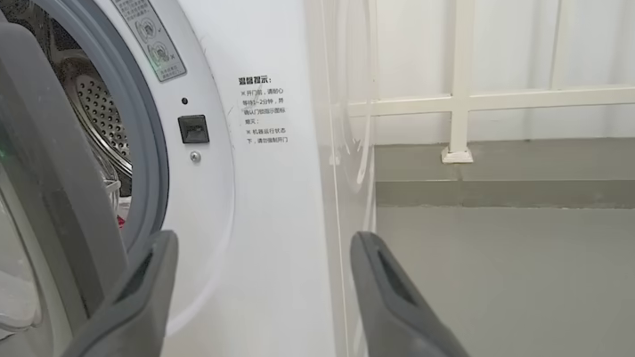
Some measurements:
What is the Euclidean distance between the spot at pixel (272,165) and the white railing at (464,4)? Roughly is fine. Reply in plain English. It's about 1.02 metres.
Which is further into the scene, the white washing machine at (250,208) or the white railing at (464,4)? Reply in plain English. The white railing, I'd say.
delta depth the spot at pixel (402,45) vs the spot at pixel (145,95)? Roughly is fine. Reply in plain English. 0.98 metres behind.
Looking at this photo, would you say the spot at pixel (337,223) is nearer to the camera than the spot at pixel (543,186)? yes
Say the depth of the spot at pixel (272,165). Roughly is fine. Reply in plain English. Roughly 0.32 metres from the viewpoint.
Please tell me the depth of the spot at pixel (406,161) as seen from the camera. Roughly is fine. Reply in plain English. Somewhere near 1.32 metres.
